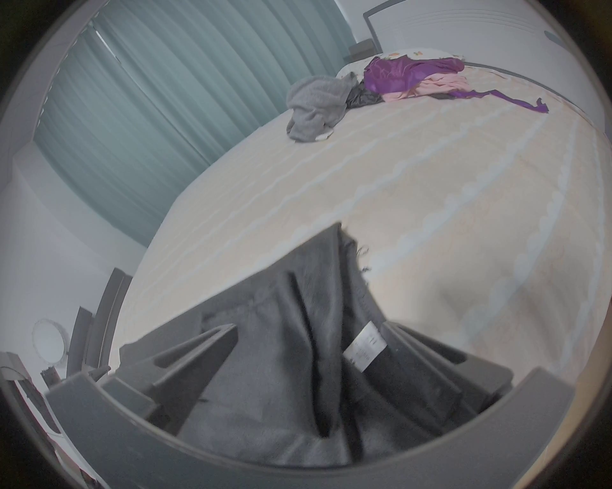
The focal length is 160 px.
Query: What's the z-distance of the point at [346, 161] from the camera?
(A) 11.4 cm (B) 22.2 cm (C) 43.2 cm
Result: B
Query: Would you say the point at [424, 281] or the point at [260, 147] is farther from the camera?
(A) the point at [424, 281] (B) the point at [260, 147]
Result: B
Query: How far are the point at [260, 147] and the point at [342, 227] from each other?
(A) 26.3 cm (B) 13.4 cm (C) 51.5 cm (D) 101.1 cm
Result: C
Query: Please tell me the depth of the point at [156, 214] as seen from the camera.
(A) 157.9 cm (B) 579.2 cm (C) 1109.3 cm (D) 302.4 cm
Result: A
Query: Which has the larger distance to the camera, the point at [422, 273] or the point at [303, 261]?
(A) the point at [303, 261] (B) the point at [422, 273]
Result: A
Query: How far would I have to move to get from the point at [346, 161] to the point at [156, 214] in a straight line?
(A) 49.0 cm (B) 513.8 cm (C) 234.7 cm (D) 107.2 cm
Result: C
